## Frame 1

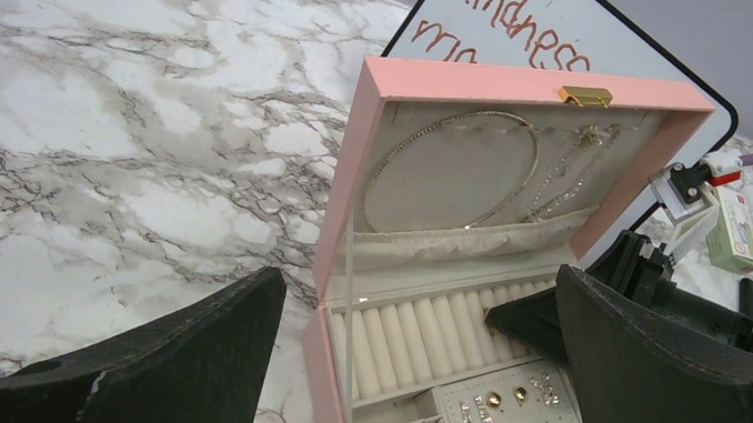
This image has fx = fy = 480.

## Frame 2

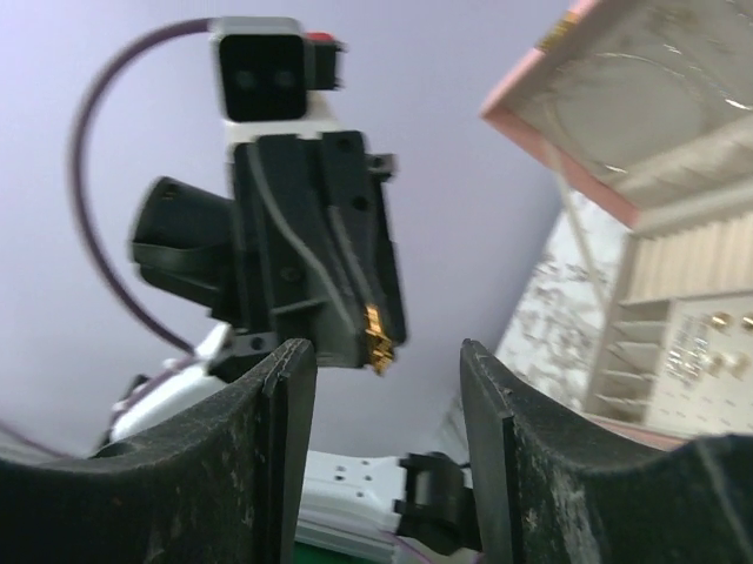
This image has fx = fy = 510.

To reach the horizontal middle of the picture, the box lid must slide left.
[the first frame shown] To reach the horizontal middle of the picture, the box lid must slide left.
